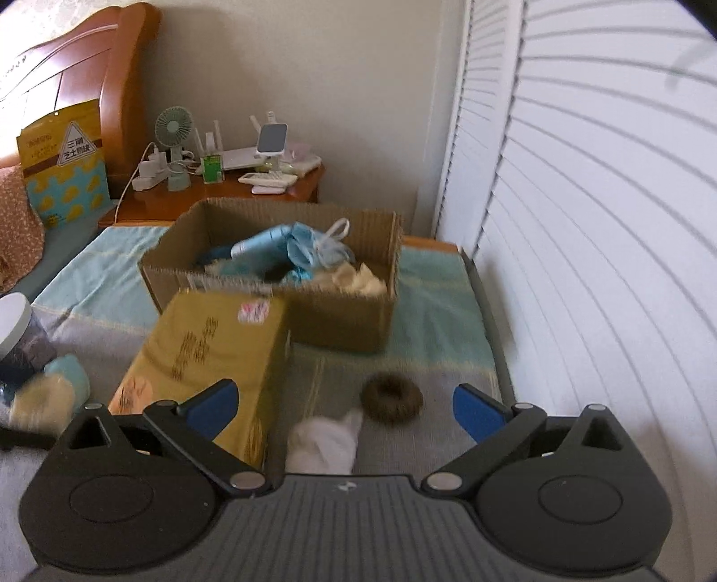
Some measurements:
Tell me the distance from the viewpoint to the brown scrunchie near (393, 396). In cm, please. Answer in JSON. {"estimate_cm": 22.5}
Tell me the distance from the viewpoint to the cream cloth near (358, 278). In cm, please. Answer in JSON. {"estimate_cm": 26.6}
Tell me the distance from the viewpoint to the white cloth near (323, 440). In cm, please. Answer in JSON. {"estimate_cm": 18.3}
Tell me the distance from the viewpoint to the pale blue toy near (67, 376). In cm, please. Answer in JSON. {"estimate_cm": 18.8}
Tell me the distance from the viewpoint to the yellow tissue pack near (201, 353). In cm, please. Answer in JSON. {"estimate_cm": 19.2}
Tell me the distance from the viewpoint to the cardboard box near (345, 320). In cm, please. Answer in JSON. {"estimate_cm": 25.1}
